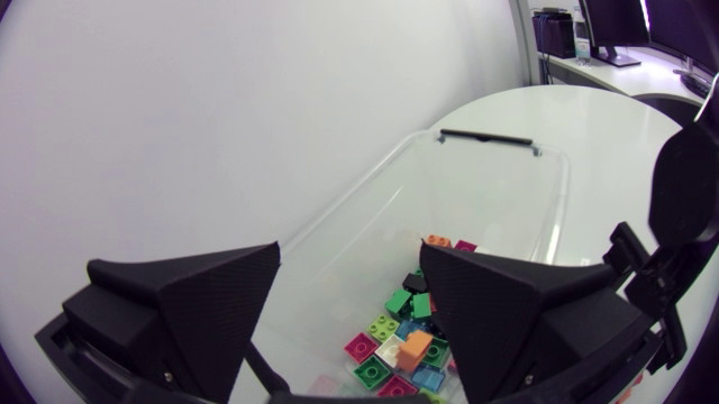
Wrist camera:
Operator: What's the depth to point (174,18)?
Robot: It's roughly 25.6 cm from the lens.
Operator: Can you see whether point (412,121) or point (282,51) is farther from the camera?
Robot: Point (412,121) sits farther back.
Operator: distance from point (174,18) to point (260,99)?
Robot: They're about 20.9 cm apart.
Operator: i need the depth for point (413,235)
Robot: I'd say 30.1 cm.
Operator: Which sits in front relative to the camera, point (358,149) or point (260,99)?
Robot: Point (260,99), it seems.
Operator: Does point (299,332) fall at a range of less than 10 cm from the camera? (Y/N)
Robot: N.
